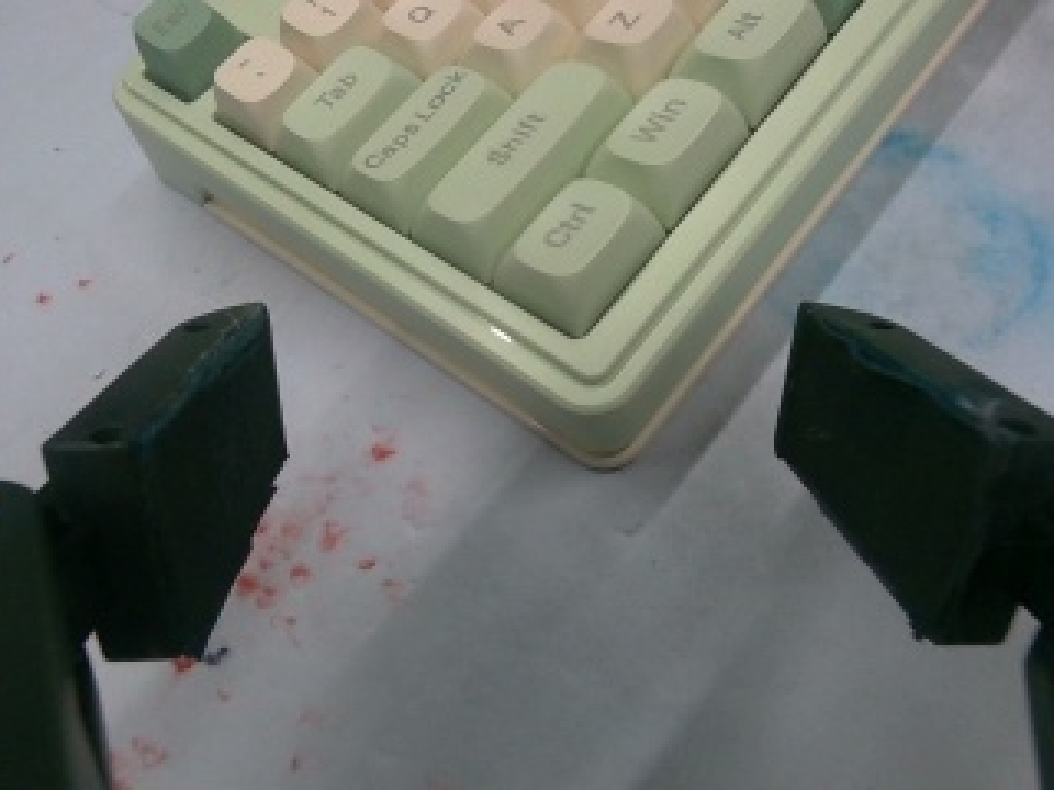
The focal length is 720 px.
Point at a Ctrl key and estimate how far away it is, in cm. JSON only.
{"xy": [587, 241], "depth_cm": 10.5}
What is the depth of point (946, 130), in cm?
13.0
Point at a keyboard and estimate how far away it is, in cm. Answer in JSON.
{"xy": [545, 172], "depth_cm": 11.5}
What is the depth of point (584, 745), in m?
0.103
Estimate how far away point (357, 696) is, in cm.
11.5
